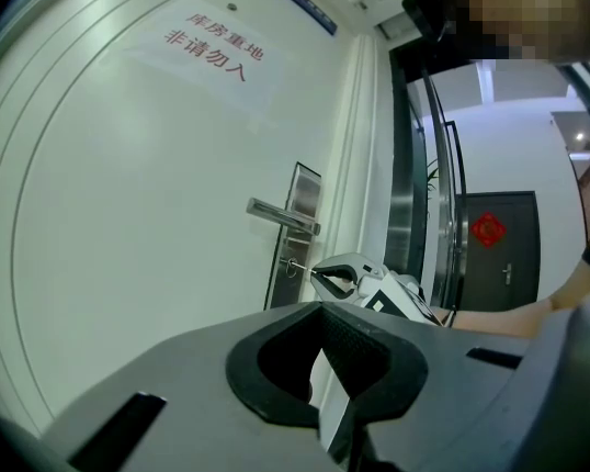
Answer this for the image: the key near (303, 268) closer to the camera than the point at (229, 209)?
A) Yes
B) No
B

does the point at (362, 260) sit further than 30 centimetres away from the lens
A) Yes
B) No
B

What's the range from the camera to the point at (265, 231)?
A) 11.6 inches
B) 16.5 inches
A

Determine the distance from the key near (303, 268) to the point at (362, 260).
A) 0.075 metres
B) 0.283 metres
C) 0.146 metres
C

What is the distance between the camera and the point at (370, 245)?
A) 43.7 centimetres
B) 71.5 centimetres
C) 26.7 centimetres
A

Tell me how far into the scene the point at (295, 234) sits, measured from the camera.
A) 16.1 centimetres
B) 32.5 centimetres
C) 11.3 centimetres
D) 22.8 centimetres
B

